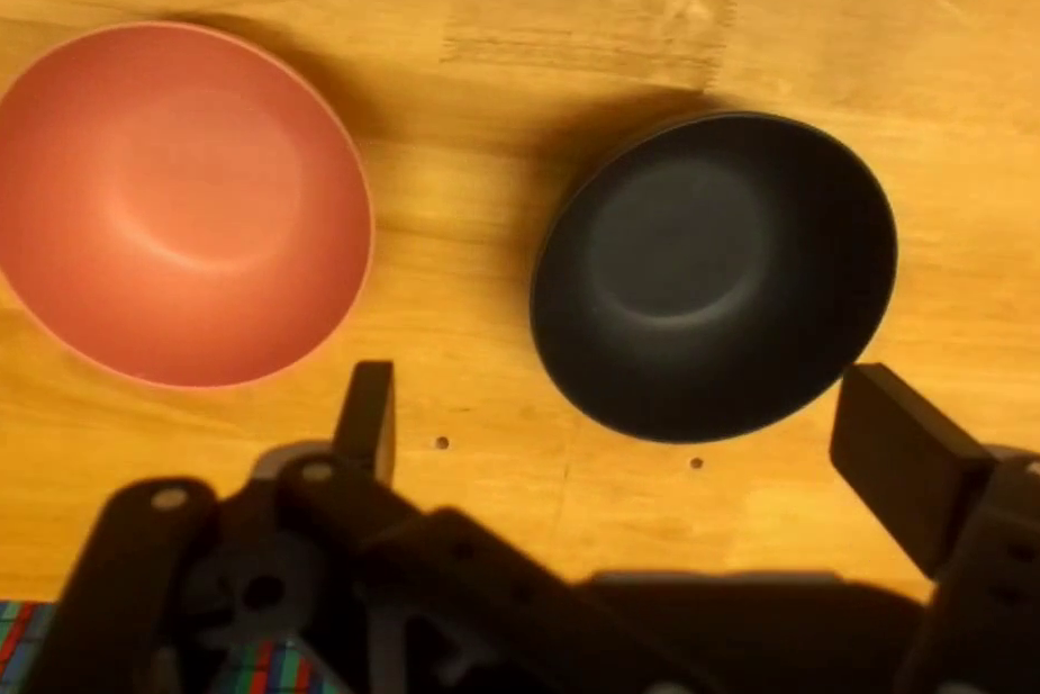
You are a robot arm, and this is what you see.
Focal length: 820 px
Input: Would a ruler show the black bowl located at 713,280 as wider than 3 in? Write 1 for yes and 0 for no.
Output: 1
